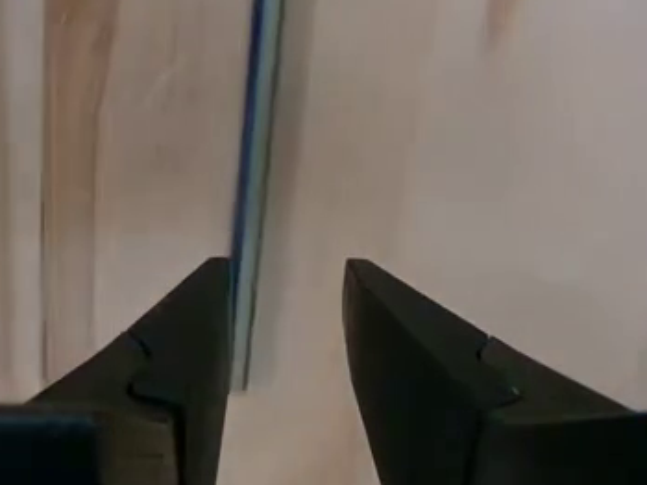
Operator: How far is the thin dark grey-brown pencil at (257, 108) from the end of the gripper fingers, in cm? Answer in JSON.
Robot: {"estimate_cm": 5.2}
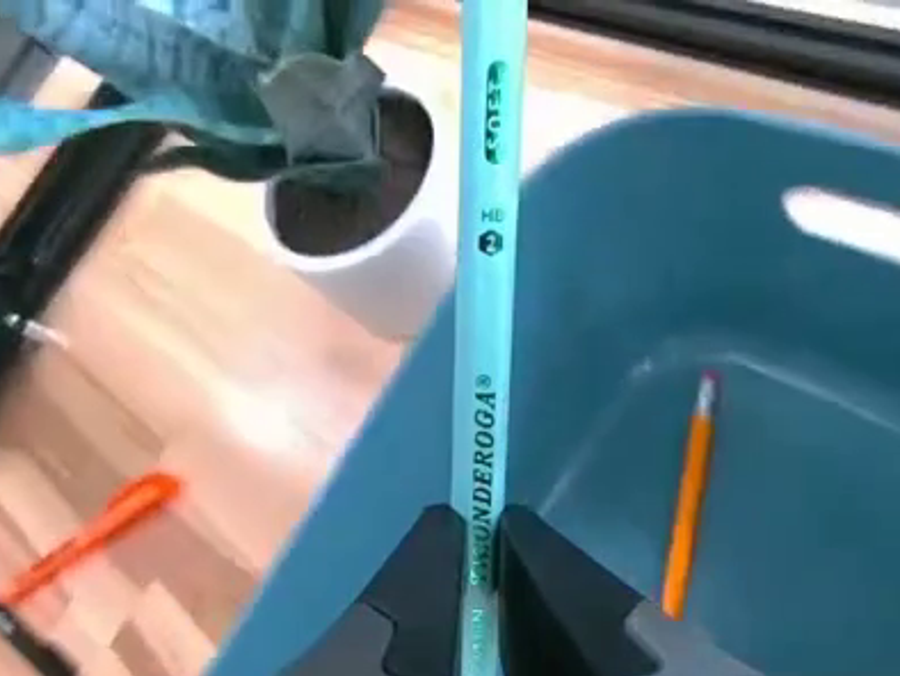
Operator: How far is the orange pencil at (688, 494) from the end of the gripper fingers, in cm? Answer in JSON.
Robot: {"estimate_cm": 20.2}
